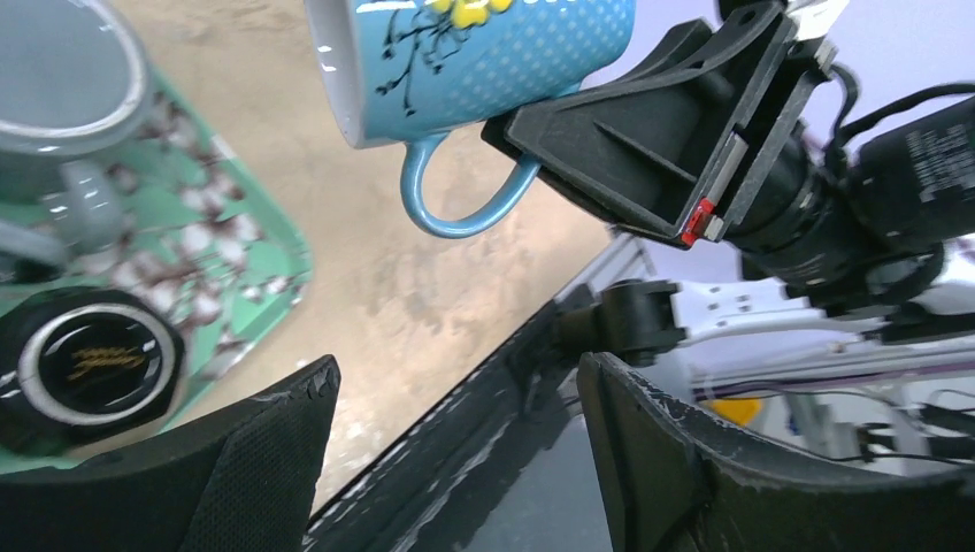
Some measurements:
Query: Reading the scene left to right like a line of text, which comes first, the blue mug near column 435, row 63 or the large grey mug near column 76, row 79?
Result: the large grey mug
Query: Which edge of the photo, left or right, is the green tray near column 212, row 258 farther from?
Result: right
Query: Pulling a string tight with the large grey mug near column 76, row 79 as the anchor and the blue mug near column 435, row 63 as the far end, which way does it stretch in the image, right or left?
Result: right
